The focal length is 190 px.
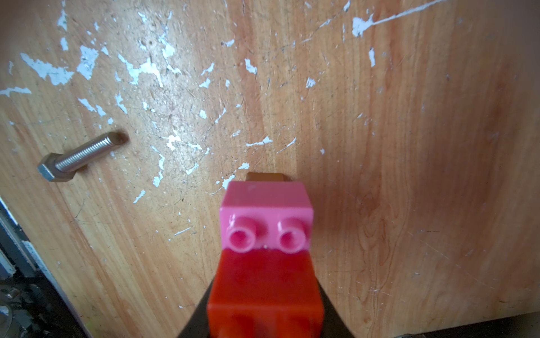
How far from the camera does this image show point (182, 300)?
0.758ft

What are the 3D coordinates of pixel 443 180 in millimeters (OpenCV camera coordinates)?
(150, 13, 159)

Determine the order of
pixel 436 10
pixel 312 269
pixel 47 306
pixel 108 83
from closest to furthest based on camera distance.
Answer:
pixel 312 269 → pixel 436 10 → pixel 108 83 → pixel 47 306

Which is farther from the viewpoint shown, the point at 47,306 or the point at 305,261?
the point at 47,306

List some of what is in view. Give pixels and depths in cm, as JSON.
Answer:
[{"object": "pink brick", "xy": [266, 210], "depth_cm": 6.8}, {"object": "red brick", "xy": [265, 281], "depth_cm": 6.1}]

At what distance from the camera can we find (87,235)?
0.667 ft

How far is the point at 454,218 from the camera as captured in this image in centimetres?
17.0

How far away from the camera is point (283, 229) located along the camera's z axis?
0.07 metres

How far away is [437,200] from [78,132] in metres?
0.32

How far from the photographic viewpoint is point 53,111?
0.516 feet

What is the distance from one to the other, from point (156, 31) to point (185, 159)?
8.9 centimetres

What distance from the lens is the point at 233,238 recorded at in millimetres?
66

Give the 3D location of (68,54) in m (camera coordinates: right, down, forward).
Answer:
(-0.147, -0.077, 0.141)

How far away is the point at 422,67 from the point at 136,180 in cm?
24.6

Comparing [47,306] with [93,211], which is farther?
[47,306]

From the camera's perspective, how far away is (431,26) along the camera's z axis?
12.3 cm

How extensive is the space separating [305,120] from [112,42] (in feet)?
0.50

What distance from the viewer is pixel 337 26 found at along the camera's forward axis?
0.413ft
